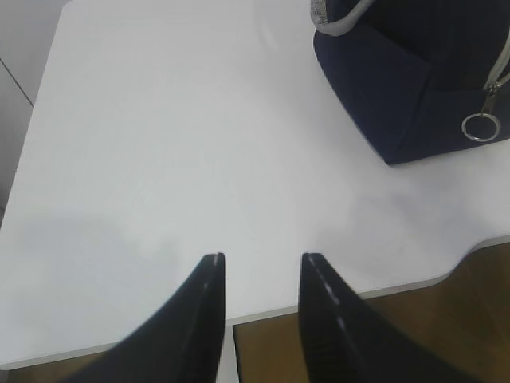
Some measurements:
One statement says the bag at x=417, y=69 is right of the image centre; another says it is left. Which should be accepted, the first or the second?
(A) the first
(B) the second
A
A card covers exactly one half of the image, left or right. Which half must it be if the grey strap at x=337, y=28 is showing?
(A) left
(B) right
A
